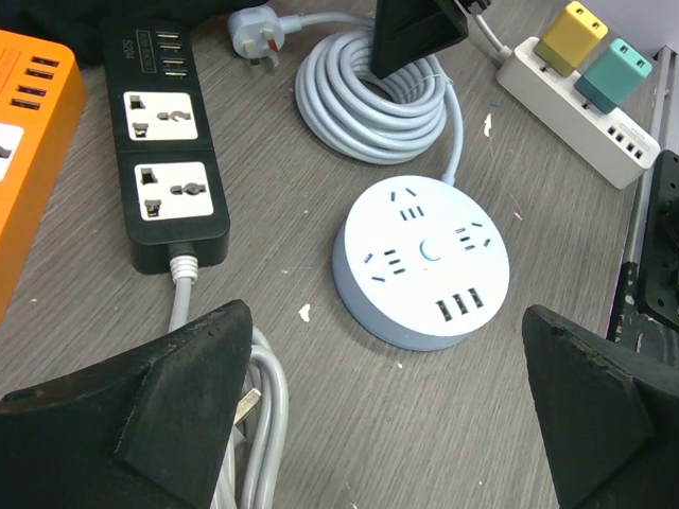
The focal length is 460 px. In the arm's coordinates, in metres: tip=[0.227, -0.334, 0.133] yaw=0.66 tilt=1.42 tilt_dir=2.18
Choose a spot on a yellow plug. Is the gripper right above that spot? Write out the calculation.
Yellow plug: at (576, 32)
Where the gripper would land: (319, 397)
Offset right in the image ~ 0.175 m
Offset up in the image ~ 0.294 m
Image right, in the arm's axes = (cos(yaw), sin(yaw)) = (cos(0.66), sin(0.66)) = (0.790, 0.613)
Image up, in the arm's axes = (-sin(yaw), cos(yaw)) = (-0.613, 0.790)
Move = offset right * image right + offset up * image up = 0.175 * (0.790, 0.613) + 0.294 * (-0.613, 0.790) = (-0.042, 0.340) m
Target = tip + move = (0.227, -0.334) + (-0.042, 0.340) = (0.185, 0.006) m
Distance to move = sqrt((-0.042)**2 + 0.340**2) = 0.343 m
Lined up (within 0.02 m)? 0.343 >= 0.02, so no
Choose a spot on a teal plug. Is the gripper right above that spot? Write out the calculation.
Teal plug: at (613, 76)
Where the gripper would land: (319, 397)
Offset right in the image ~ 0.211 m
Offset up in the image ~ 0.264 m
Image right, in the arm's axes = (cos(yaw), sin(yaw)) = (cos(0.66), sin(0.66)) = (0.790, 0.613)
Image up, in the arm's axes = (-sin(yaw), cos(yaw)) = (-0.613, 0.790)
Move = offset right * image right + offset up * image up = 0.211 * (0.790, 0.613) + 0.264 * (-0.613, 0.790) = (0.005, 0.338) m
Target = tip + move = (0.227, -0.334) + (0.005, 0.338) = (0.232, 0.004) m
Distance to move = sqrt(0.005**2 + 0.338**2) = 0.338 m
Lined up (within 0.02 m)? 0.338 >= 0.02, so no
